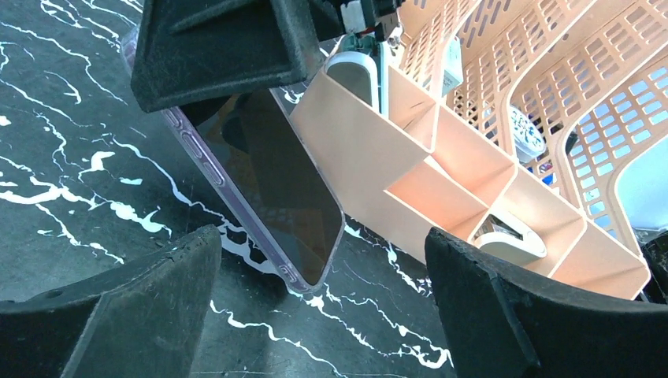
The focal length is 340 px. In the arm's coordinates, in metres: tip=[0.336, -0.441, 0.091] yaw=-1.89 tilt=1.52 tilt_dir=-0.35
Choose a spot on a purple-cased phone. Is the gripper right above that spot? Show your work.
Purple-cased phone: pixel (295, 230)
Where the gripper would land: (290, 260)
Gap right in the picture ~ 0.001 m
Gap up in the picture ~ 0.017 m
Picture right, in the arm's axes = (cos(yaw), sin(yaw)) = (cos(-1.89), sin(-1.89)) = (-0.314, -0.949)
Picture up, in the arm's axes = (-sin(yaw), cos(yaw)) = (0.949, -0.314)
Move = gap right * picture right + gap up * picture up = 0.001 * (-0.314, -0.949) + 0.017 * (0.949, -0.314) = (0.016, -0.006) m
Goal = tip + move = (0.336, -0.441) + (0.016, -0.006) = (0.352, -0.447) m
Length of the move = sqrt(0.016**2 + (-0.006)**2) = 0.017 m
Lined up (within 0.02 m)? 0.017 < 0.02, so yes
